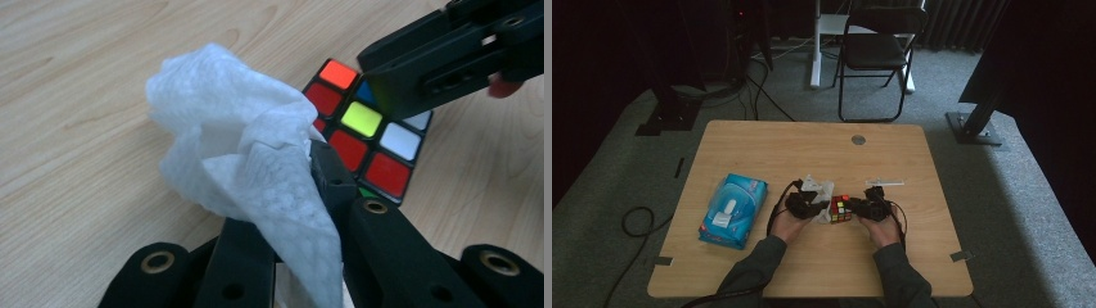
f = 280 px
The depth at the wipe at (249, 159) is seven centimetres.
Of point (26, 280) and point (76, 135), the camera is farther from point (76, 135).
The picture puts point (338, 208) at a depth of seven centimetres.
